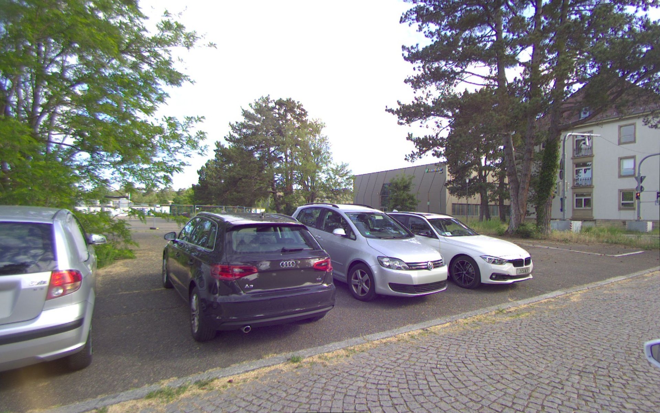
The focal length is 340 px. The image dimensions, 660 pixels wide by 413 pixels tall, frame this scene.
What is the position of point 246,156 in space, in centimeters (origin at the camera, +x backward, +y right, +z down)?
(-5230, -1328, -776)

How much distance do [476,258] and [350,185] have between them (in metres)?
41.5

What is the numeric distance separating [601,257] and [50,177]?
1505 cm

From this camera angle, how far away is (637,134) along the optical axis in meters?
36.4

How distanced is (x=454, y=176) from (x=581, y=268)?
138ft

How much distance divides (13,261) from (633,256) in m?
15.7

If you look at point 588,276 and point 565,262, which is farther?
point 565,262

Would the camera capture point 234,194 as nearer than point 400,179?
Yes

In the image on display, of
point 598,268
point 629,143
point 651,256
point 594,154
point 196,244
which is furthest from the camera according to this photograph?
point 594,154

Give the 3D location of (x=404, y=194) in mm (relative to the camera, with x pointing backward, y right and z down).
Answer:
(-47499, 10112, -1926)

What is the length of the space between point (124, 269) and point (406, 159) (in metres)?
17.4

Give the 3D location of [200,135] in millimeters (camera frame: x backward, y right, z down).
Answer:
(-11296, -4392, -2358)

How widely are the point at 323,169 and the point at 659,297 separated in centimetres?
4037

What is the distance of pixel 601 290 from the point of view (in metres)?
6.92

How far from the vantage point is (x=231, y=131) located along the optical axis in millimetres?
49610

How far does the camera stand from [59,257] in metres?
2.88

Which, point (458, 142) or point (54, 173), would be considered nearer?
point (54, 173)

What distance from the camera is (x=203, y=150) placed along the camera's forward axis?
9.14 metres

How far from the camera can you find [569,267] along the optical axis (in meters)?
9.13

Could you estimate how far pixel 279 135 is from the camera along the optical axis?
46137 mm

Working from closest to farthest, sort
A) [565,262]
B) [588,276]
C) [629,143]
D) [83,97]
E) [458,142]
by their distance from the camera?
[83,97], [588,276], [565,262], [458,142], [629,143]

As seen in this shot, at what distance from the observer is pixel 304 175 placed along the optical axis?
145ft

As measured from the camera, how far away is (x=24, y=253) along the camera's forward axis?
3.04m
